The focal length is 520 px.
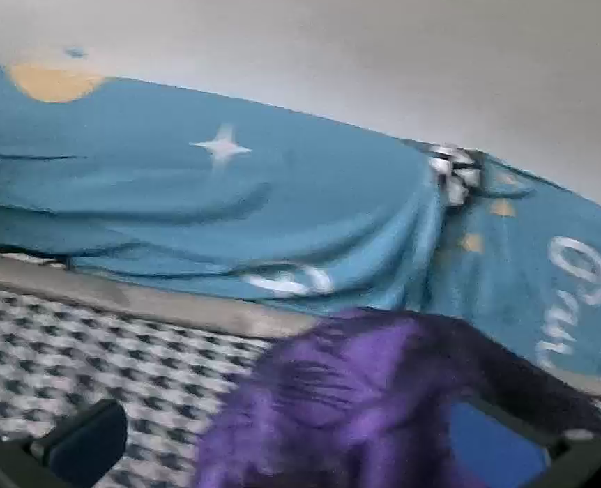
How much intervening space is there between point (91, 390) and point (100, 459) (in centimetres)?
23.9

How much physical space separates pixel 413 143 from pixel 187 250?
0.735 ft

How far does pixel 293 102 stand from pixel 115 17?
0.669 ft

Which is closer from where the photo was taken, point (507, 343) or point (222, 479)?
point (222, 479)

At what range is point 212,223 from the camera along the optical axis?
43.9 centimetres

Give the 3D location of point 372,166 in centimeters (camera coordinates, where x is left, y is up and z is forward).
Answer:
(-6.3, 6.7, 44.7)

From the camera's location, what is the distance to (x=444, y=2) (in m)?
0.462

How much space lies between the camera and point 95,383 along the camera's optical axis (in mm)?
332

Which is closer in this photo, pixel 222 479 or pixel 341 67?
pixel 222 479

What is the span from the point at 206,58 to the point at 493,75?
0.289 meters

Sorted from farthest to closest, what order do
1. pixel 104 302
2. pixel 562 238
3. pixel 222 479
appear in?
pixel 562 238
pixel 104 302
pixel 222 479

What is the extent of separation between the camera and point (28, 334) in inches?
14.03

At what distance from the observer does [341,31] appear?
47.6 cm

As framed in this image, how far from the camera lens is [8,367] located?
0.321m

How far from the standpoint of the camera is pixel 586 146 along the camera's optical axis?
20.14 inches

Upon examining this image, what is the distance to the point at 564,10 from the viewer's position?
0.458 m

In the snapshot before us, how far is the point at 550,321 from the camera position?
1.523 feet

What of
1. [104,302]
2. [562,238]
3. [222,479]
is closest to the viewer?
[222,479]

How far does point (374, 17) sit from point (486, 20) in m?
0.115

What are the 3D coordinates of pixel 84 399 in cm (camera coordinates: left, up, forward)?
(14.5, -10.2, 31.5)

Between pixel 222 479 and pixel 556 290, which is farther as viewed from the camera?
pixel 556 290

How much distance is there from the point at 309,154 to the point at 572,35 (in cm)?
31.9

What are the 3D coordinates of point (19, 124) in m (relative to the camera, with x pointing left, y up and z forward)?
(0.257, 0.114, 0.420)
